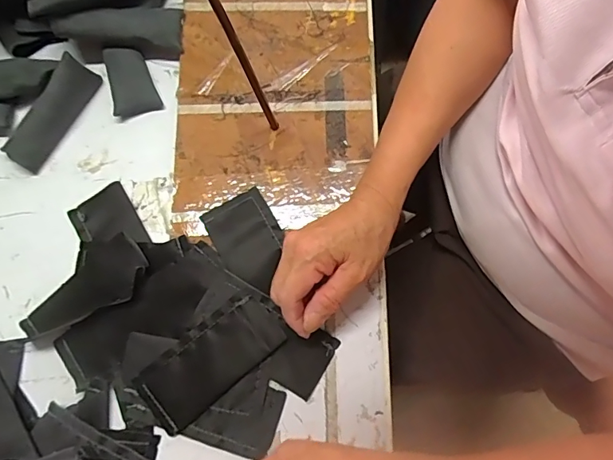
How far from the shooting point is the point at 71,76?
42.3cm

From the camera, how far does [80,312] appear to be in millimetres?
378

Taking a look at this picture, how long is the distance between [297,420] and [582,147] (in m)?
0.29

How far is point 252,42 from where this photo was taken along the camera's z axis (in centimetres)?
43.7

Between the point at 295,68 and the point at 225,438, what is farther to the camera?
the point at 295,68

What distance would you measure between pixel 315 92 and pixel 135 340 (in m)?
0.27

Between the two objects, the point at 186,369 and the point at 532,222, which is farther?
the point at 186,369

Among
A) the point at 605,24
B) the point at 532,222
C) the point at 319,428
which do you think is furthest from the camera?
the point at 319,428

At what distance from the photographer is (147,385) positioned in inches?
14.81

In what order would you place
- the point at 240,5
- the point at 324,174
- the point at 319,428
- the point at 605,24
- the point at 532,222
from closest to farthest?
the point at 605,24 → the point at 532,222 → the point at 319,428 → the point at 324,174 → the point at 240,5

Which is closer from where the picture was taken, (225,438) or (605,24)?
(605,24)

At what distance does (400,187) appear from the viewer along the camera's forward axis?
34.6cm

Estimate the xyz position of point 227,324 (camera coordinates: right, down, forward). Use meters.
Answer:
(-0.063, 0.076, 0.375)

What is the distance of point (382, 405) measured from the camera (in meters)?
0.36

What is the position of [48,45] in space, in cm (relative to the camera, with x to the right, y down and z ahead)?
(-25.0, -18.0, 46.5)

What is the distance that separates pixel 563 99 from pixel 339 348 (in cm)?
24.9

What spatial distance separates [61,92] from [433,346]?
1.403ft

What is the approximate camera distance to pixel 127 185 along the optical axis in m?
0.43

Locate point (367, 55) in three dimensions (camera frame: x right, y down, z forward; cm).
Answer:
(5.8, -16.6, 42.1)

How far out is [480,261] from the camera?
396 millimetres

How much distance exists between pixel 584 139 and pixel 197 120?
32.1 centimetres

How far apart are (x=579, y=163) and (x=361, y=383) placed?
0.774ft

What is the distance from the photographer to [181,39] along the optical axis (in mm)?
441
